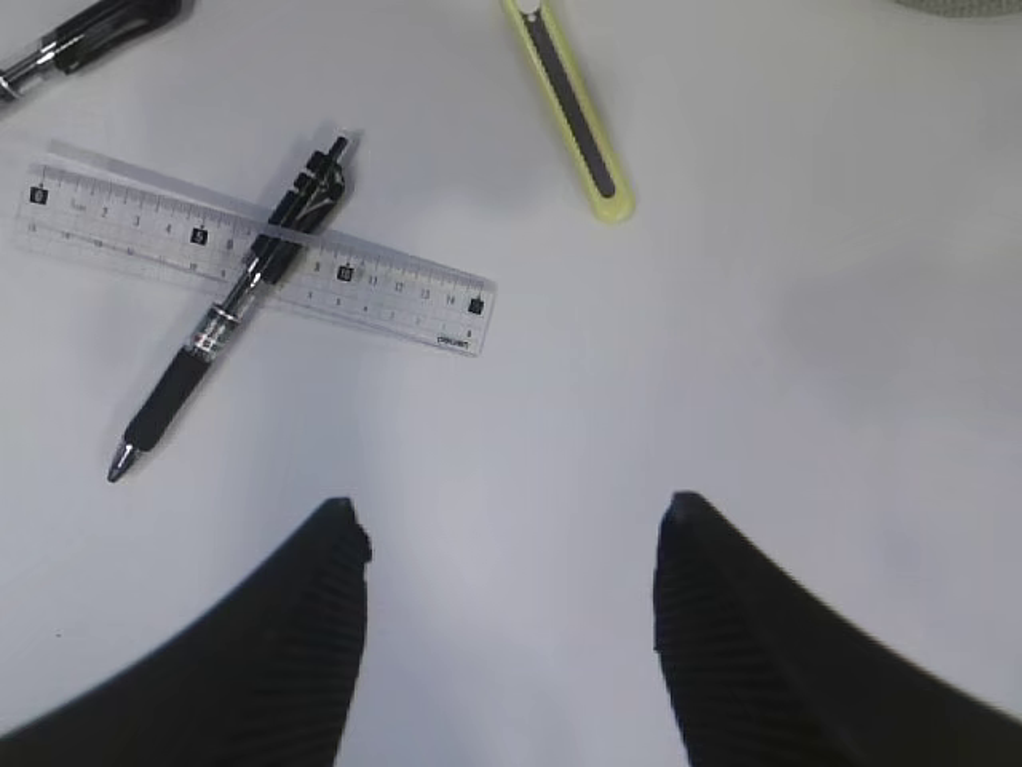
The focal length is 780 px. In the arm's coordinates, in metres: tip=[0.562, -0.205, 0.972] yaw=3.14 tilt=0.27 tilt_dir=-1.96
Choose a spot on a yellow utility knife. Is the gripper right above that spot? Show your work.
Yellow utility knife: pixel (618, 198)
Going straight down, the gripper lands at: (449, 336)
Offset right in the picture ≈ 0.064 m
Offset up in the picture ≈ 0.052 m
Picture right, in the arm's axes = (cos(yaw), sin(yaw)) = (cos(3.14), sin(3.14)) = (-1.000, 0.002)
Picture up, in the arm's axes = (-sin(yaw), cos(yaw)) = (-0.002, -1.000)
Move = offset right * picture right + offset up * picture up = 0.064 * (-1.000, 0.002) + 0.052 * (-0.002, -1.000) = (-0.064, -0.052) m
New position = tip + move = (0.562, -0.205) + (-0.064, -0.052) = (0.498, -0.257) m
Length of the move = sqrt((-0.064)^2 + (-0.052)^2) = 0.082 m
Lined up (within 0.02 m)? 0.082 >= 0.02, so no
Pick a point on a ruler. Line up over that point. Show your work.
Ruler: pixel (75, 216)
Going straight down, the gripper lands at: (449, 336)
Offset right in the picture ≈ -0.123 m
Offset up in the picture ≈ 0.046 m
Picture right, in the arm's axes = (cos(yaw), sin(yaw)) = (cos(3.14), sin(3.14)) = (-1.000, 0.002)
Picture up, in the arm's axes = (-sin(yaw), cos(yaw)) = (-0.002, -1.000)
Move = offset right * picture right + offset up * picture up = -0.123 * (-1.000, 0.002) + 0.046 * (-0.002, -1.000) = (0.123, -0.046) m
New position = tip + move = (0.562, -0.205) + (0.123, -0.046) = (0.685, -0.251) m
Length of the move = sqrt(0.123^2 + (-0.046)^2) = 0.131 m
Lined up before moving (within 0.02 m)? 0.131 >= 0.02, so no
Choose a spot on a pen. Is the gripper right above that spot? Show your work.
Pen: pixel (307, 206)
Going straight down, the gripper lands at: (449, 336)
Offset right in the picture ≈ -0.050 m
Offset up in the picture ≈ 0.049 m
Picture right, in the arm's axes = (cos(yaw), sin(yaw)) = (cos(3.14), sin(3.14)) = (-1.000, 0.002)
Picture up, in the arm's axes = (-sin(yaw), cos(yaw)) = (-0.002, -1.000)
Move = offset right * picture right + offset up * picture up = -0.050 * (-1.000, 0.002) + 0.049 * (-0.002, -1.000) = (0.050, -0.049) m
New position = tip + move = (0.562, -0.205) + (0.050, -0.049) = (0.612, -0.254) m
Length of the move = sqrt(0.050^2 + (-0.049)^2) = 0.070 m
Lined up (within 0.02 m)? 0.070 >= 0.02, so no
